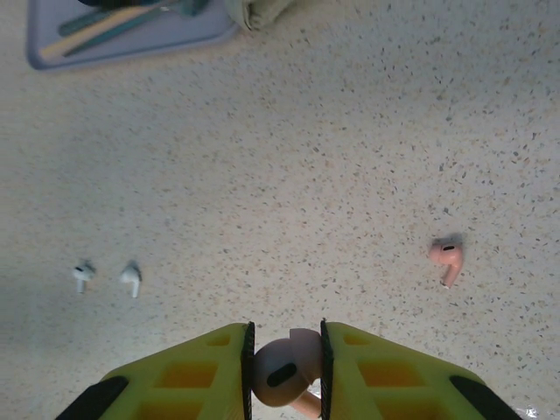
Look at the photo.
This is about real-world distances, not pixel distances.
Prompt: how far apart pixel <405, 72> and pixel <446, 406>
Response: It comes to 261 millimeters.

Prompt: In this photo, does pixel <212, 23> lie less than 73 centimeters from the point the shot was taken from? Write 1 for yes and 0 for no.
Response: 1

